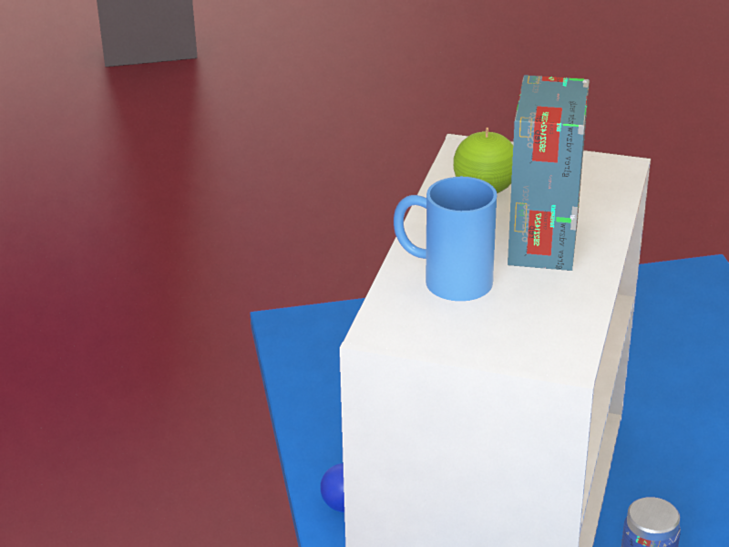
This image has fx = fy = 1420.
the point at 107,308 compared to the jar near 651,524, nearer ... jar near 651,524
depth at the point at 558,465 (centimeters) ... 132
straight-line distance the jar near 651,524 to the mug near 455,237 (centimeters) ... 41
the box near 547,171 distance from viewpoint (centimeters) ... 136
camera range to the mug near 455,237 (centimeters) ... 133
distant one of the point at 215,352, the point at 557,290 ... point at 215,352
